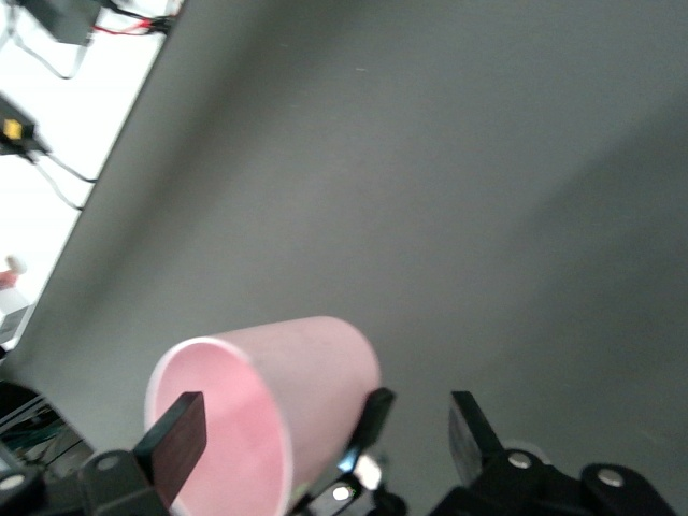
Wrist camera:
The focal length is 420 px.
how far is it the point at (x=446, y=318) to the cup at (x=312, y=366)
It comes to 40.3 centimetres.
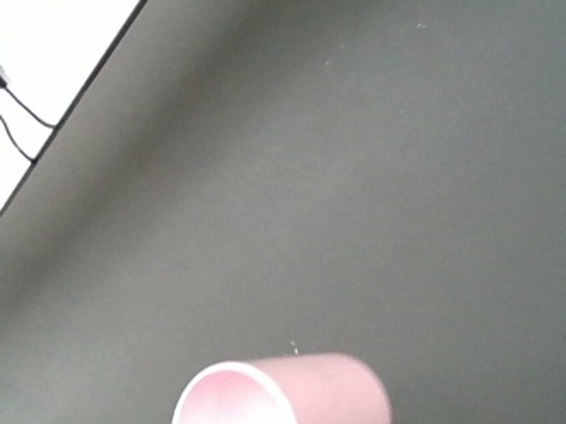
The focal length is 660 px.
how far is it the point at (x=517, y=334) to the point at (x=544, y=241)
It comes to 9.8 centimetres.
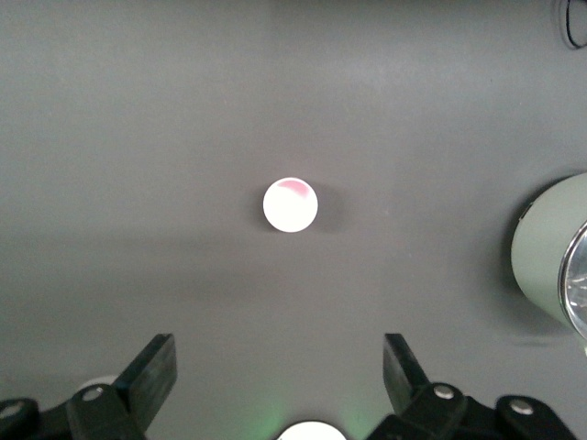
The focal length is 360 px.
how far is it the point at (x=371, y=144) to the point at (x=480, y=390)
It comes to 50.5 centimetres.
